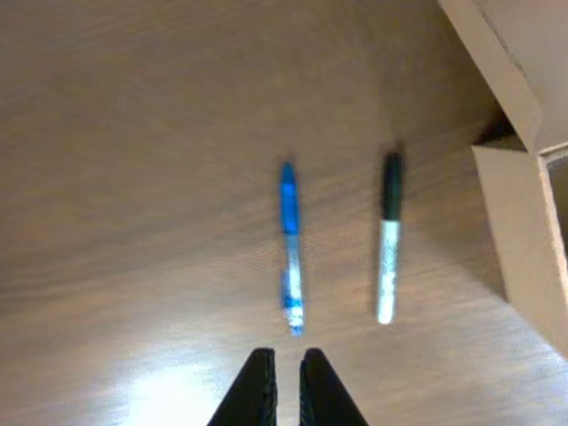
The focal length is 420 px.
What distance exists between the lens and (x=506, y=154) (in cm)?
24.8

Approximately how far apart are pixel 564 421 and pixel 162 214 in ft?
1.254

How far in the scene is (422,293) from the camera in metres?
0.336

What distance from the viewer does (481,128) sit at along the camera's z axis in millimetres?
306

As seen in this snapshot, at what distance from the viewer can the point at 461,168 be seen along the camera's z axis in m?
0.313

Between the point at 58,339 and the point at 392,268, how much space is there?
0.306 metres

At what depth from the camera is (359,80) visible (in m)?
0.310

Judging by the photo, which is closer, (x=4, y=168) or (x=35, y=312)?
(x=4, y=168)

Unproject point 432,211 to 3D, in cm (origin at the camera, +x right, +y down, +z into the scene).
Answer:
(11.6, -0.1, 32.2)

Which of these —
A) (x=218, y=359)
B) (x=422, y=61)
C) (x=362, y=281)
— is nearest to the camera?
(x=422, y=61)

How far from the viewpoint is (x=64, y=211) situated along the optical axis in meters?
0.360

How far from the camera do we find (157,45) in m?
0.323

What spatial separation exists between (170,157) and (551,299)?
28.5 centimetres

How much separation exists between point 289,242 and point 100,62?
0.668ft

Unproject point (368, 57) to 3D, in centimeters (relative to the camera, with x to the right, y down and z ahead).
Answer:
(6.2, -11.3, 30.6)

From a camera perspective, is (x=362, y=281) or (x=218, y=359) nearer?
(x=362, y=281)

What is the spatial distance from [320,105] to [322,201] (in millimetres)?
73

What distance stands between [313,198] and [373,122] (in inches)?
2.89

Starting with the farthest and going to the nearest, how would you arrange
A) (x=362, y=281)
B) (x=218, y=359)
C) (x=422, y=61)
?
(x=218, y=359), (x=362, y=281), (x=422, y=61)

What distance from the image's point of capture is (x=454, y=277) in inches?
13.01

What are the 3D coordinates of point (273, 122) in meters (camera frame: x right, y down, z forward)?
(-0.008, -0.069, 0.324)

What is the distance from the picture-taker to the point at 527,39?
0.814 feet

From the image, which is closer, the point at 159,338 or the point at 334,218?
the point at 334,218
